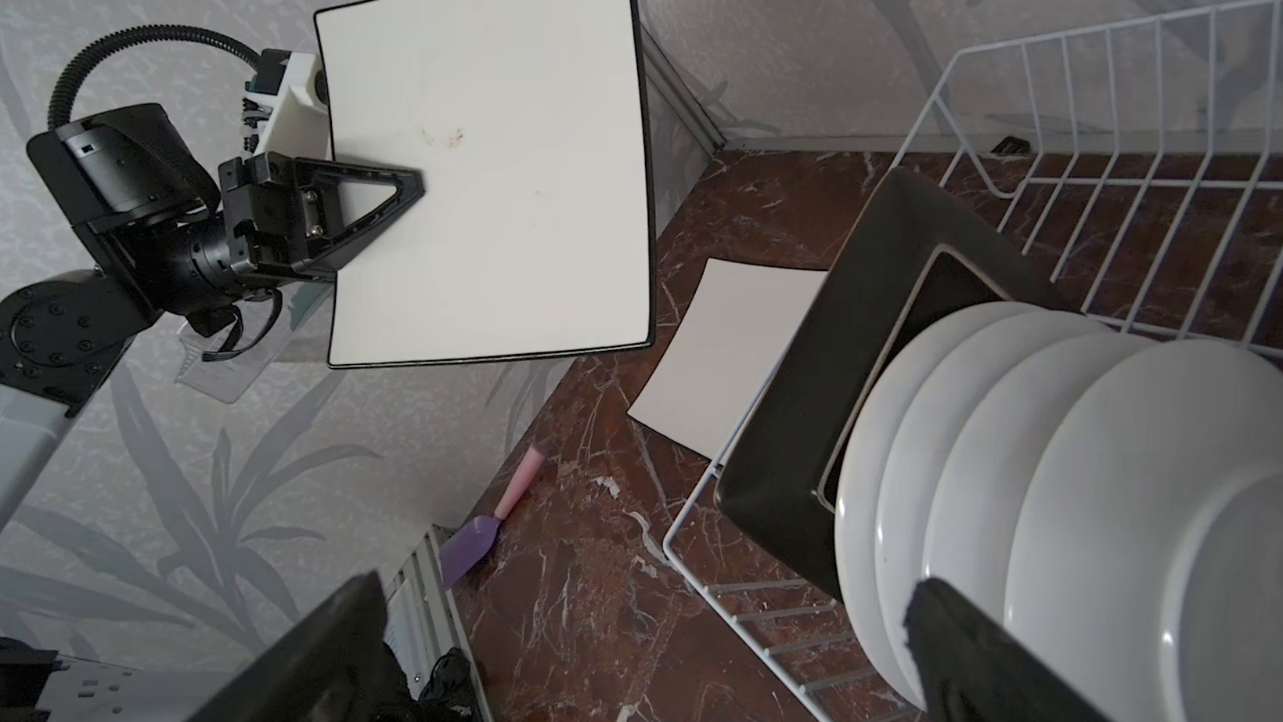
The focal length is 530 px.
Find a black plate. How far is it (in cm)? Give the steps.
Pixel: (801, 402)
Opposite edges: (748, 537), (989, 224)
Apparent size = √((989 - 748)² + (537 - 224)²) = 395 px
Real size ≈ 19.9 cm
Distance = focal length · real size / apparent size = 530 · 19.9 / 395 = 26.7 cm
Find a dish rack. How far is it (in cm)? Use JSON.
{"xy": [1217, 17], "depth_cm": 35.2}
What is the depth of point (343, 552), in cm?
75.4
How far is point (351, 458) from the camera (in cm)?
73.2
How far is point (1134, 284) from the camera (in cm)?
37.1
